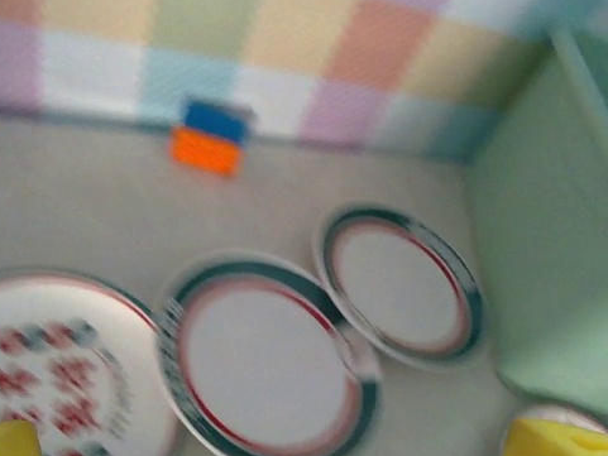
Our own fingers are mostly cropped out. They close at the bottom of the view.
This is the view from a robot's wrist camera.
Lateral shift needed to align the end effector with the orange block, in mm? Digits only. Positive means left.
66

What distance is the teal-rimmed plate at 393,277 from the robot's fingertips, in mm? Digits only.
406

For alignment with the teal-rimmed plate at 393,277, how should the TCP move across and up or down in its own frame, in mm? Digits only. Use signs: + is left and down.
-123, 154

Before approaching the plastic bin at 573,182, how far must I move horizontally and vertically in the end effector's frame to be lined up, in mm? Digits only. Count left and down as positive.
-246, 45

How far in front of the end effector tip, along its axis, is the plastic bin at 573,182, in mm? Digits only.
314

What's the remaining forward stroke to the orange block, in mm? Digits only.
397

